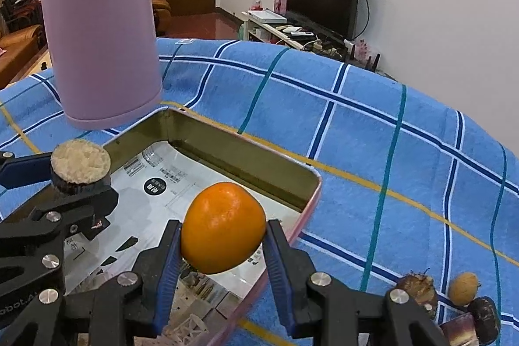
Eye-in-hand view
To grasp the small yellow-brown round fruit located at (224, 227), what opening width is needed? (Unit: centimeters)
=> about 3.8 centimeters
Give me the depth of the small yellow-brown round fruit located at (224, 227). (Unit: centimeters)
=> about 10.0 centimeters
